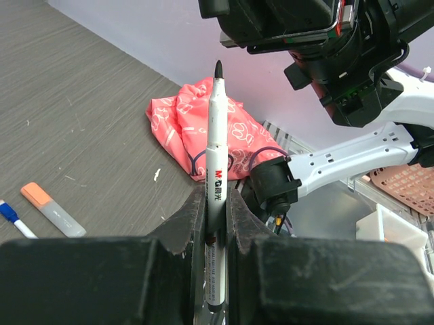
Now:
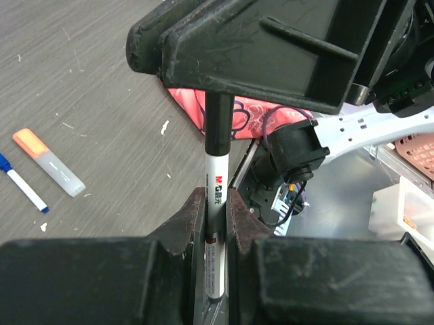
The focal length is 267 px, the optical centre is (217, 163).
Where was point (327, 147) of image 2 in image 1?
[299, 179]
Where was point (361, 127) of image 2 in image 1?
[328, 161]
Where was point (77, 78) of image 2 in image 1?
[78, 137]
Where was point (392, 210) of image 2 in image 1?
[374, 236]
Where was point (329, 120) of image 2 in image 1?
[301, 157]
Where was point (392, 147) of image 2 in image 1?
[368, 179]
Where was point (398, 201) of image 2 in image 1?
[378, 226]
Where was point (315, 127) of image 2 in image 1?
[289, 163]
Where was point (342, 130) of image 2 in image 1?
[312, 164]
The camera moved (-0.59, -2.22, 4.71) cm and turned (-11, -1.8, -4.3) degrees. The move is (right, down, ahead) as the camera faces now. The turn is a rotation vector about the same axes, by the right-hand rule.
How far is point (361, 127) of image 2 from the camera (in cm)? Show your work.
Match in image 1: (328, 161)
Lens distortion: small
Without the rotation = (328, 161) rotated by (11, 1.8, 4.3) degrees = (342, 118)
Shift in x = 342 - 361 = -19 px
Pixels from centre = 342 - 217 = 125 px
Depth = (focal length * move right - pixels from centre * move ahead) / shift = (267 * (-0.59) - 125 * 4.71) / (-19) = (-157.53 - 588.75) / (-19) = -746.28 / (-19) = 39.3 cm
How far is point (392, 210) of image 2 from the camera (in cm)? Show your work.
Match in image 1: (374, 236)
Lens distortion: small
Without the rotation = (374, 236) rotated by (11, 1.8, 4.3) degrees = (375, 195)
Shift in x = 375 - 392 = -17 px
Pixels from centre = 375 - 217 = 158 px
Depth = (focal length * move right - pixels from centre * move ahead) / shift = (267 * (-0.59) - 158 * 4.71) / (-17) = (-157.53 - 744.18) / (-17) = -901.71 / (-17) = 53.0 cm
